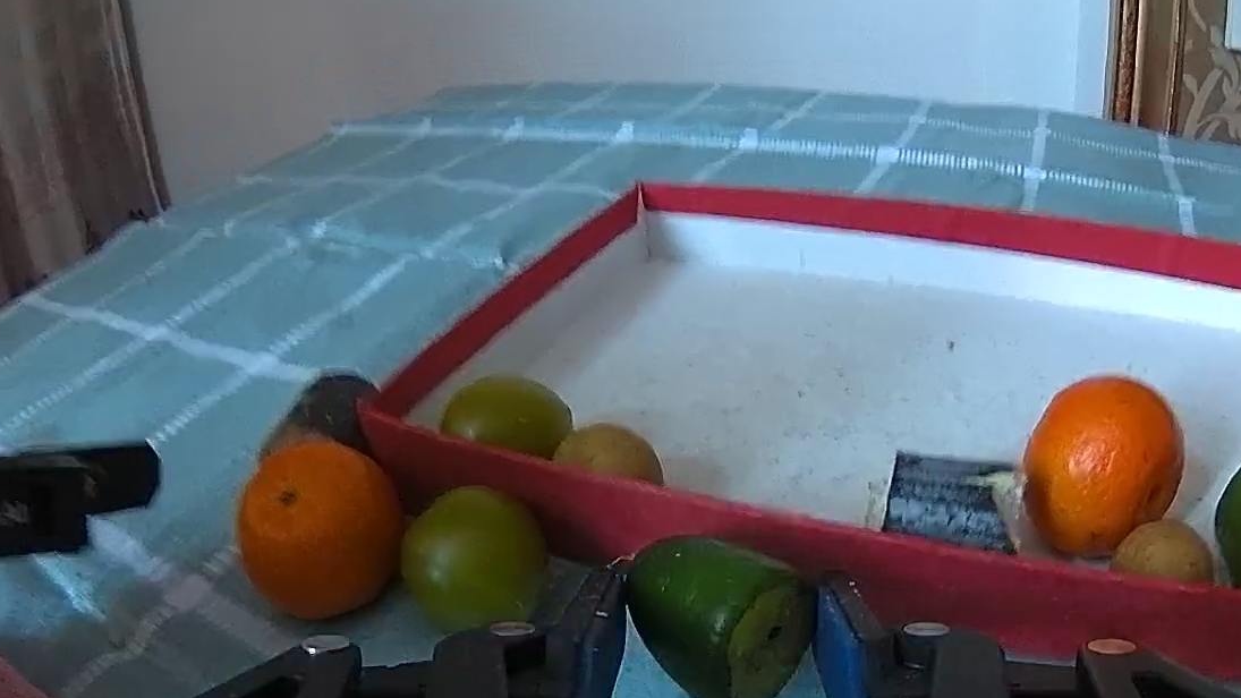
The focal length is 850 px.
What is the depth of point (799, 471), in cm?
22.5
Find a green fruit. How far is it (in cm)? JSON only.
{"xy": [722, 615], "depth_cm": 12.1}
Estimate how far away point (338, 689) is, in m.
0.08
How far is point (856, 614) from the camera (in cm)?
11.0
